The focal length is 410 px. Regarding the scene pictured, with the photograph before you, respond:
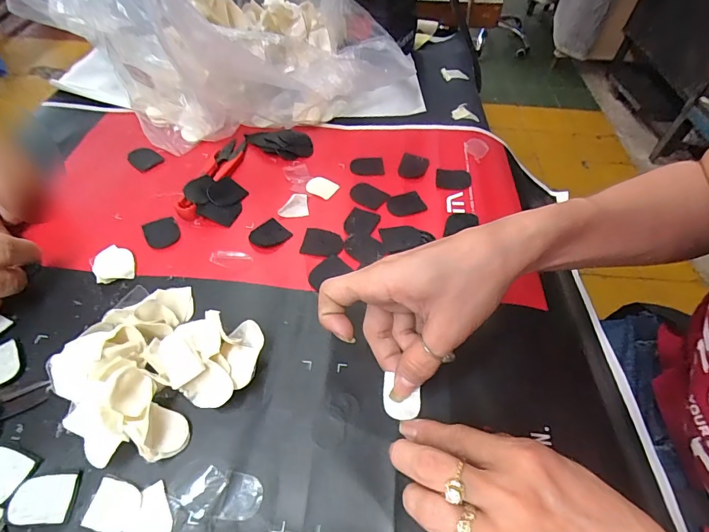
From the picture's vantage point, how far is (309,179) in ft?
1.309

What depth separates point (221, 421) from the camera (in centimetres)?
25.6

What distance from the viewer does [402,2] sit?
509 mm

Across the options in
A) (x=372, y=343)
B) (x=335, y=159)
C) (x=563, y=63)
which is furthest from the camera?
(x=563, y=63)

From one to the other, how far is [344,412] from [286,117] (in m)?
0.347

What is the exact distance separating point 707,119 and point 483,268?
5.668ft

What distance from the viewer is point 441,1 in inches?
25.41

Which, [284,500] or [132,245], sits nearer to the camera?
[284,500]

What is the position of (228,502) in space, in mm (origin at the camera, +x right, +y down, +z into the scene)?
(-70, 132, 229)

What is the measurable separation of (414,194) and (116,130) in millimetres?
328

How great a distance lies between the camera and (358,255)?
0.341 m

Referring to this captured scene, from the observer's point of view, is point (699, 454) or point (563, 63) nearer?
point (699, 454)

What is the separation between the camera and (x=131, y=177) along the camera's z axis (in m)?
0.398

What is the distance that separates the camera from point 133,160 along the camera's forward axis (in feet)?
1.355

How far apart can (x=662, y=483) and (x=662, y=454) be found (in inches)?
0.82

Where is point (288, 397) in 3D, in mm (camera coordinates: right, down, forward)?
(-43, 86, 267)

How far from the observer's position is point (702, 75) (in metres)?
1.440

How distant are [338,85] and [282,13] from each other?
0.118 meters

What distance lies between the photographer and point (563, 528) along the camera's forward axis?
0.178 m

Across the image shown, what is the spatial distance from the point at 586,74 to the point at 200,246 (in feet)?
7.335

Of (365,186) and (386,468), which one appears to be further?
(365,186)

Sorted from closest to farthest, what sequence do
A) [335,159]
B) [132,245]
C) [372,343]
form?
[372,343] → [132,245] → [335,159]

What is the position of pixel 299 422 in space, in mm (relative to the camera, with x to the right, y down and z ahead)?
(-35, 98, 256)
